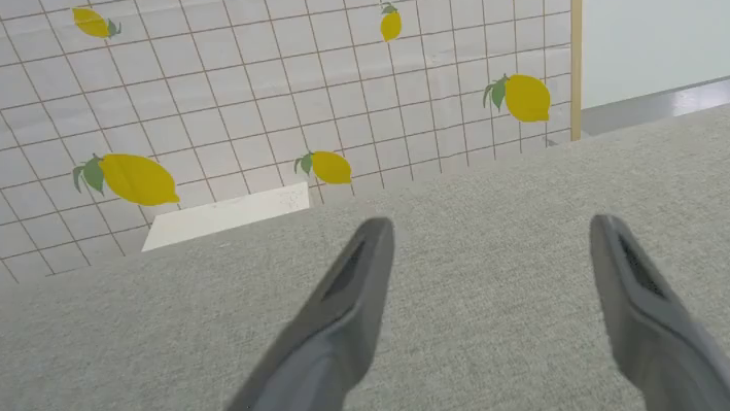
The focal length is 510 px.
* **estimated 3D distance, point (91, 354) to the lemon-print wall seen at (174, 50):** 56.7 centimetres
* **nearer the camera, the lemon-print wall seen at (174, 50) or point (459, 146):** the lemon-print wall seen at (174, 50)
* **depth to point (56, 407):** 20.9 centimetres
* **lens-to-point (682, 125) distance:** 30.5 centimetres
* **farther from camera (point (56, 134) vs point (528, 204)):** point (56, 134)
